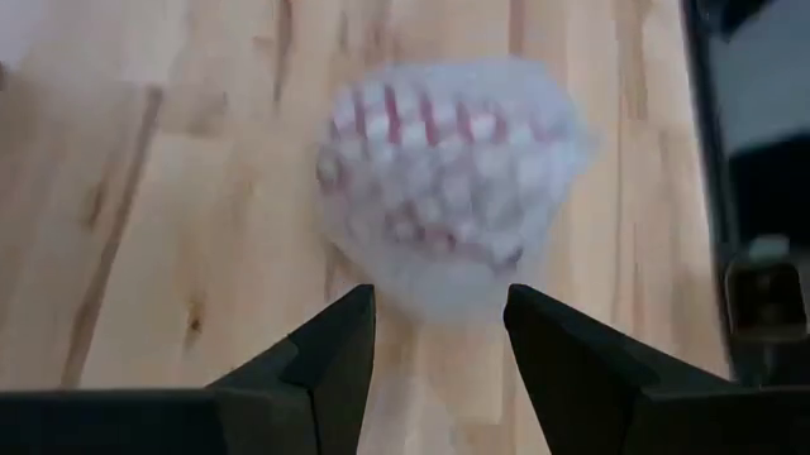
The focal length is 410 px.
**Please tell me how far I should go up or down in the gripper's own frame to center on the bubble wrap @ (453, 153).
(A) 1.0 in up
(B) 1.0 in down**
A

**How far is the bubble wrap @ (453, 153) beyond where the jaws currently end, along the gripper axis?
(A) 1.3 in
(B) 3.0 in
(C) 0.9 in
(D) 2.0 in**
B

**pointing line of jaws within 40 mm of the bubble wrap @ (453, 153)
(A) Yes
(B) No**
A

